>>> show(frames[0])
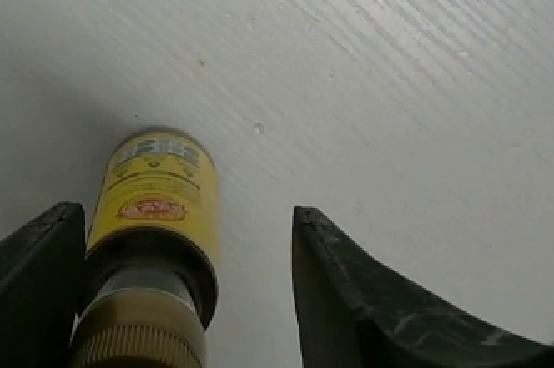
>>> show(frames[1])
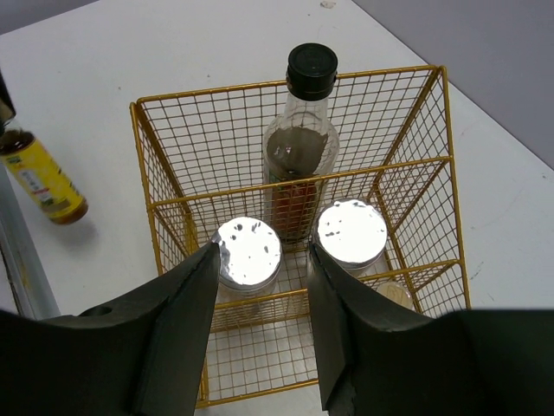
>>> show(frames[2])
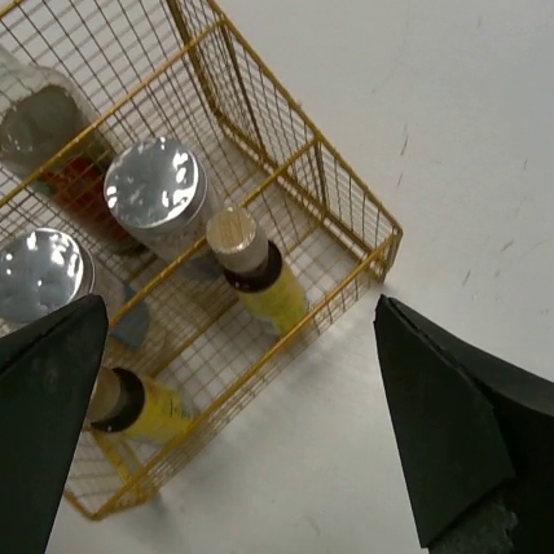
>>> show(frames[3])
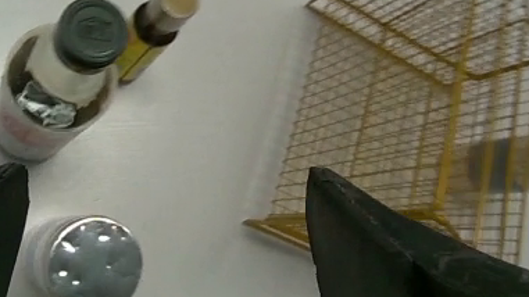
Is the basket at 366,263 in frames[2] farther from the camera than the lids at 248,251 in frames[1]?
Yes
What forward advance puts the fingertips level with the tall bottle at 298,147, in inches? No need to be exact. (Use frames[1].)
5 inches
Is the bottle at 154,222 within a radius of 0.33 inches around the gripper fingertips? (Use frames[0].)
No
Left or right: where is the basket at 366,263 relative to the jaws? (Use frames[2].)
Right
